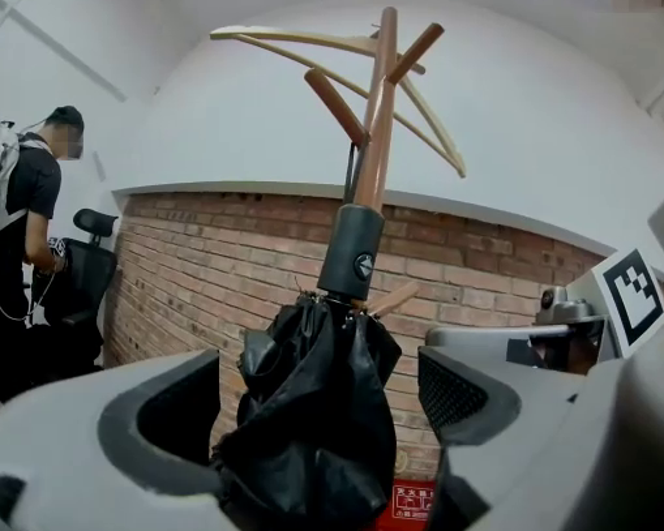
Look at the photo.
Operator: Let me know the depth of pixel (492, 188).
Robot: I'd say 42.9 cm.
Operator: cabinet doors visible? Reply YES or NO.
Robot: NO.
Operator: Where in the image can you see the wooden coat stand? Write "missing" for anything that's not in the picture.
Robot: (378, 119)
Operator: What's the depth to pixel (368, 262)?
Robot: Looks like 12.2 cm.
